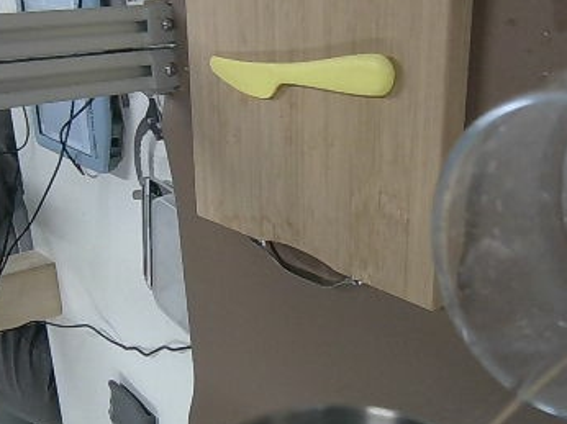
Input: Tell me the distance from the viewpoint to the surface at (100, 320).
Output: About 112.0 centimetres
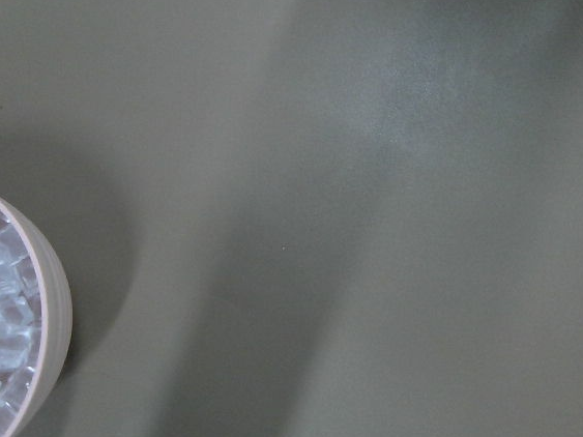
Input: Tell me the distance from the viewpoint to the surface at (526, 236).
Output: About 35.5 centimetres
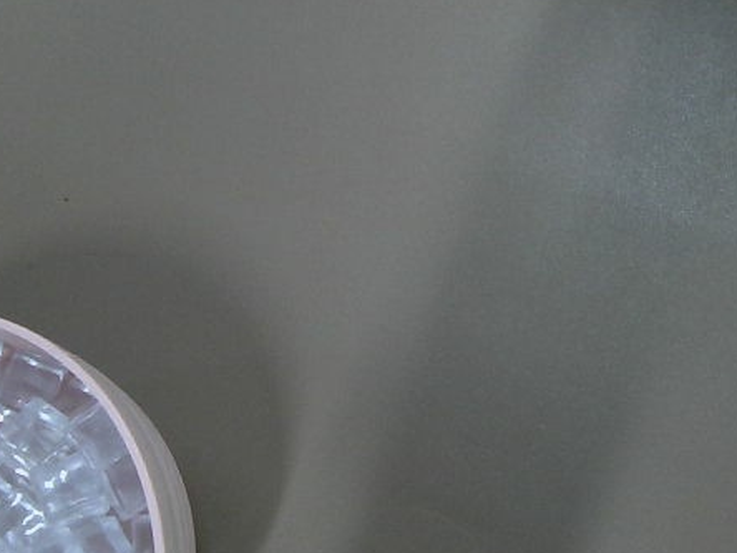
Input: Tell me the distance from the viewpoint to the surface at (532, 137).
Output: About 35.9 centimetres
